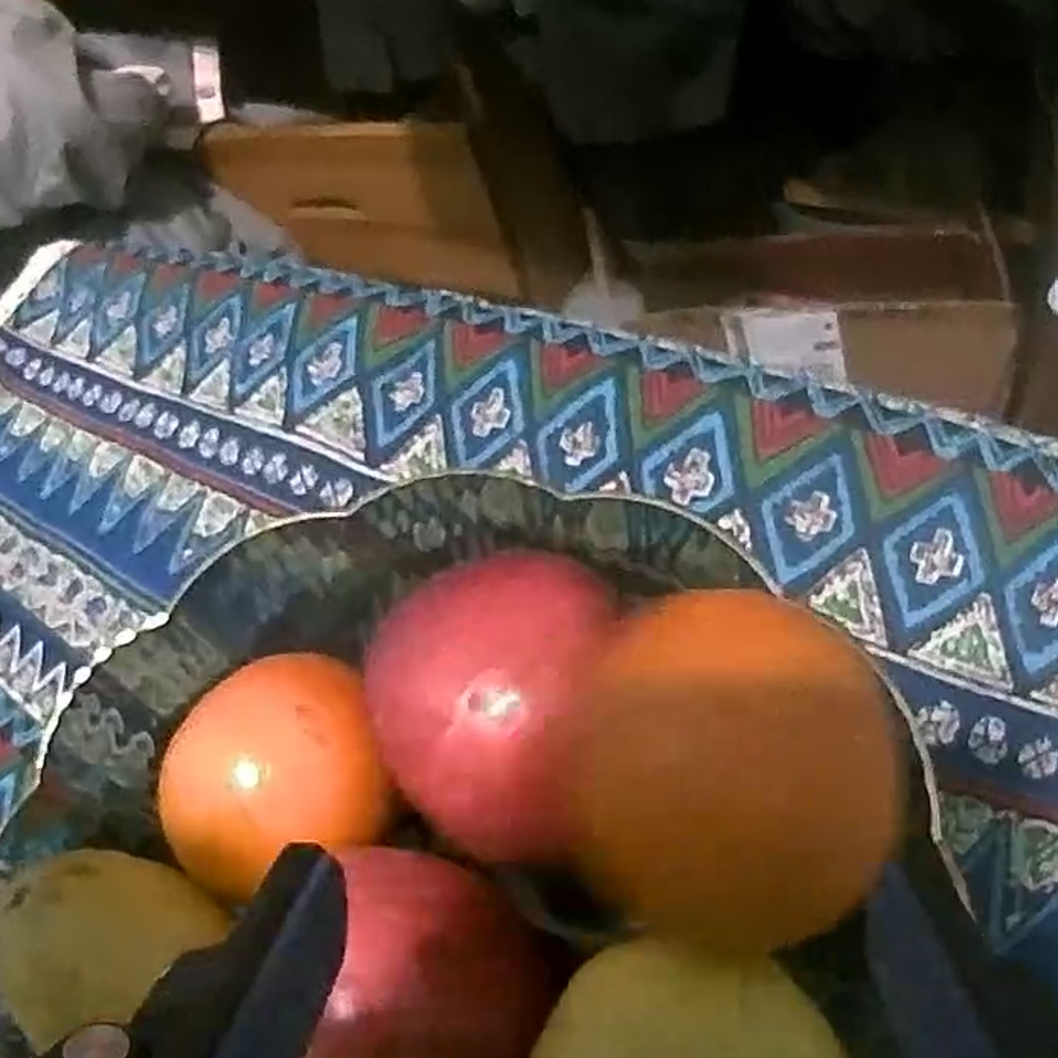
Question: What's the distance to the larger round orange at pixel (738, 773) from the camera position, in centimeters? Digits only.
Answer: 13.7

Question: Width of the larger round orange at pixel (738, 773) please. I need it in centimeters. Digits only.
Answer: 5.2

